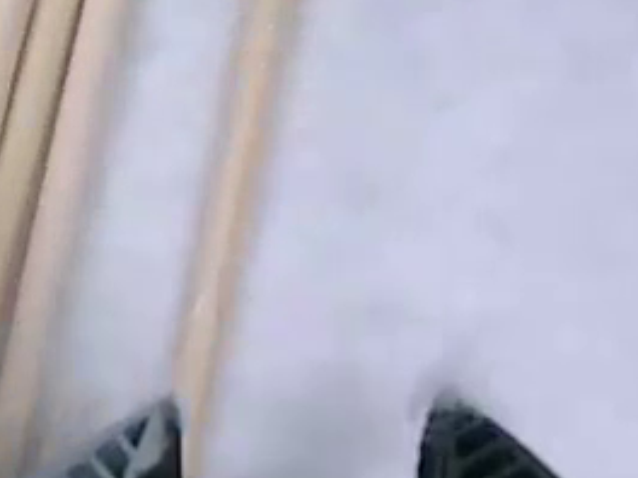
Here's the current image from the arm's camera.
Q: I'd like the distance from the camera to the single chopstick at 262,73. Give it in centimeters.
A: Approx. 14.1 centimeters.
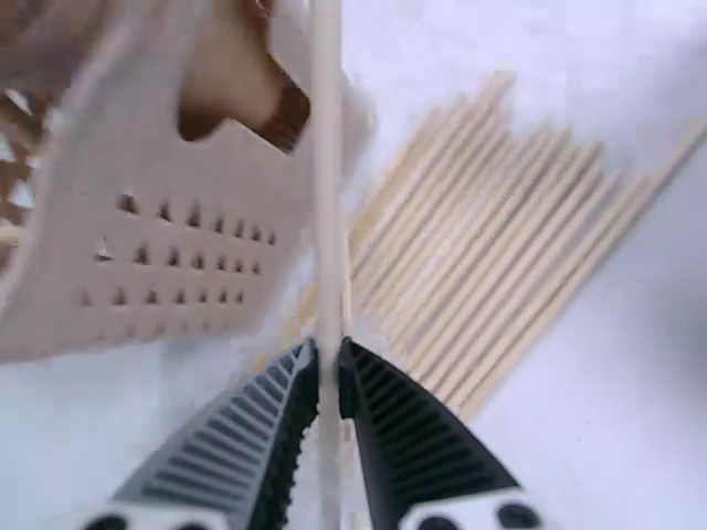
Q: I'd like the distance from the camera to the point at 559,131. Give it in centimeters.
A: Approx. 23.0 centimeters.
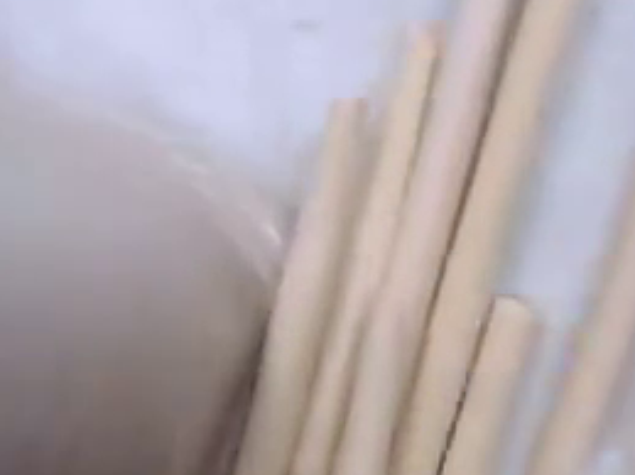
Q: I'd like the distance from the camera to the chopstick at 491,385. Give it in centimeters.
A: Approx. 12.5 centimeters.
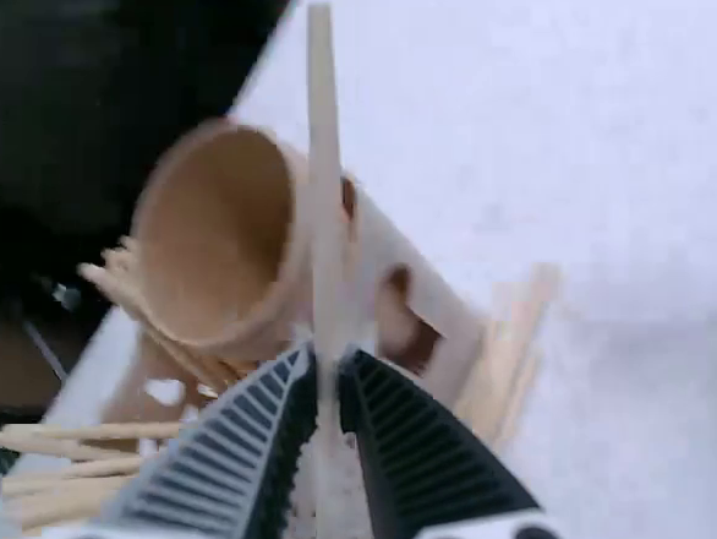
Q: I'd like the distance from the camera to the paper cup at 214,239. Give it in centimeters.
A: Approx. 21.5 centimeters.
